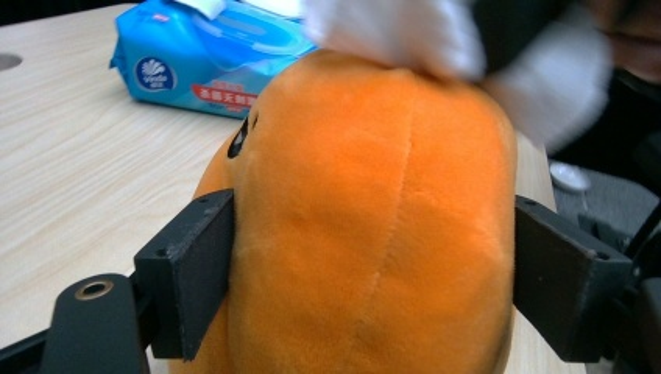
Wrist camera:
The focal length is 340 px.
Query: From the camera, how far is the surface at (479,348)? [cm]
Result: 7.2 cm.
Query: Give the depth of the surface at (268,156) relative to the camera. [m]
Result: 0.078 m.
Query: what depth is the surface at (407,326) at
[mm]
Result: 68 mm.
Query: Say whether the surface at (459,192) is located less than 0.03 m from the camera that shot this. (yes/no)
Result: No.
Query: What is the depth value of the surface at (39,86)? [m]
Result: 0.298 m.
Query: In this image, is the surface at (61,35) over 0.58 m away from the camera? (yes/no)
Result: No.
